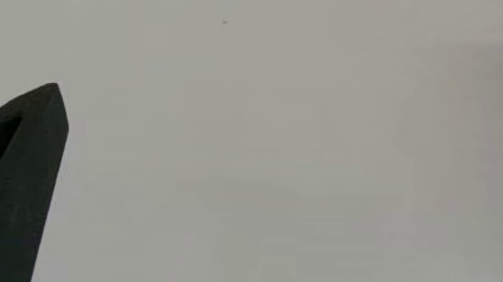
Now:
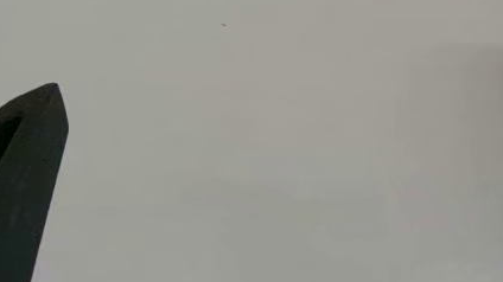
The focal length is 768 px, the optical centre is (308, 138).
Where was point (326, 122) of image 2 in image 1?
[329, 121]
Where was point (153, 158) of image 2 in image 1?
[154, 156]
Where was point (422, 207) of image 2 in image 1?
[425, 207]
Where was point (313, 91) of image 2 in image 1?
[316, 90]
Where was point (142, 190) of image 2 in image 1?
[144, 188]
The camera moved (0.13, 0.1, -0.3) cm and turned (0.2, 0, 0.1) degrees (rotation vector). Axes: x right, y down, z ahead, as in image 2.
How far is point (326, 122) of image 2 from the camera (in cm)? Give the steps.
Same point in image 1: (329, 121)
Lens distortion: small
Corrected for the turn = (329, 121) rotated by (-0.2, 0, -0.1) degrees = (329, 124)
Parallax in x = 329 - 326 = 3 px, too small to triangulate
Depth by eye ~ 45.6 cm
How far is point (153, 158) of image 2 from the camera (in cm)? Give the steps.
Same point in image 1: (154, 156)
Lens distortion: small
Corrected for the turn = (154, 156) rotated by (-0.2, 0, -0.1) degrees = (154, 159)
Parallax in x = 154 - 153 = 1 px, too small to triangulate
Depth by eye ~ 42.2 cm
